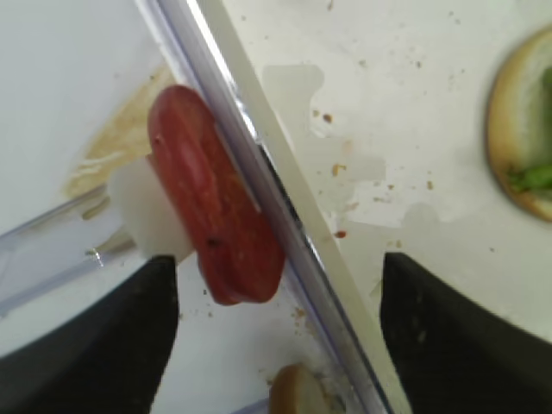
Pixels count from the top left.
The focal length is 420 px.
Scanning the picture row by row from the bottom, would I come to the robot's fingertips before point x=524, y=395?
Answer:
No.
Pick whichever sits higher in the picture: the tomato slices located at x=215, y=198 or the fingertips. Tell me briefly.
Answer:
The tomato slices located at x=215, y=198 is higher in the picture.
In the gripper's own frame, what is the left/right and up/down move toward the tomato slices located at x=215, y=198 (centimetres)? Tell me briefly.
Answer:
Roughly 2.2 centimeters left and 1.3 centimeters up.
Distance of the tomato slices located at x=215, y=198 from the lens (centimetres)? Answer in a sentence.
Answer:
The camera is 14.8 centimeters from the tomato slices located at x=215, y=198.
